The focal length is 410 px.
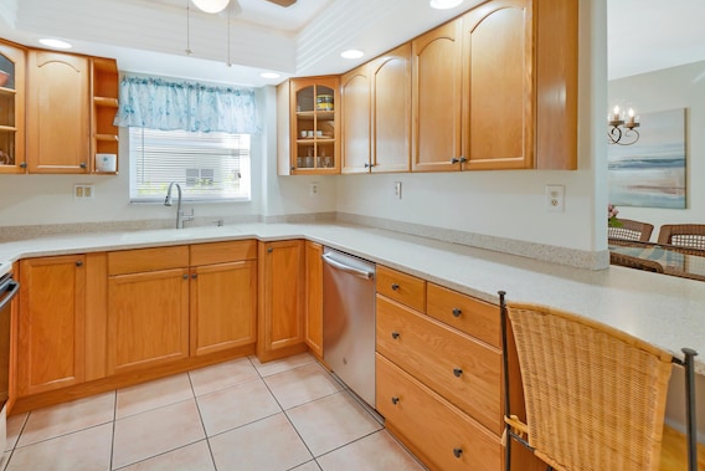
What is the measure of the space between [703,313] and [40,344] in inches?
115

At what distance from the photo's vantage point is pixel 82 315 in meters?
2.30

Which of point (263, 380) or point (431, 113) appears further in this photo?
point (263, 380)

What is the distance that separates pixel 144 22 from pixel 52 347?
6.29 ft

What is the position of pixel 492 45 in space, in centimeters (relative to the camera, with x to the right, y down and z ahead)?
(60, -82, 177)

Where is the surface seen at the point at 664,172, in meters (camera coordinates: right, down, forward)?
(2.97, -0.60, 3.87)

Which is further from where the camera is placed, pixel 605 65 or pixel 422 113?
pixel 422 113

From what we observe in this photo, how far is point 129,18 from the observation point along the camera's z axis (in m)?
2.38

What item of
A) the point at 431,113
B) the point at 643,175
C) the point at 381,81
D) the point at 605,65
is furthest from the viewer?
the point at 643,175

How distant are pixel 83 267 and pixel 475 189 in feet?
7.37

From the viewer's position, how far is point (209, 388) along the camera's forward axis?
2475 mm

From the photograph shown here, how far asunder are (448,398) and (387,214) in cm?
162

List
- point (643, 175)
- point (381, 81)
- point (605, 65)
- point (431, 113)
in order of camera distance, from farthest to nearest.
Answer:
point (643, 175) > point (381, 81) > point (431, 113) > point (605, 65)

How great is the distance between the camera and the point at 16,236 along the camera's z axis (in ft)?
8.55

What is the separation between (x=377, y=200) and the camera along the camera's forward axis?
123 inches

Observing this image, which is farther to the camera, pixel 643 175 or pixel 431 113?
pixel 643 175

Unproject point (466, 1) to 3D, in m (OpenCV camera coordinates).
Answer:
(0.50, -1.03, 1.81)

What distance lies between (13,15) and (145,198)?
4.20 ft

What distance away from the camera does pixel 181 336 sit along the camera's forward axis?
2597 mm

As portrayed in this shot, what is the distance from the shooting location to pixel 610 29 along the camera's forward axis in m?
2.92

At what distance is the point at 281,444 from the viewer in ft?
6.36

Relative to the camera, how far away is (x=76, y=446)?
1.92 meters

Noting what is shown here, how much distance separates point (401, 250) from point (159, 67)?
6.82ft
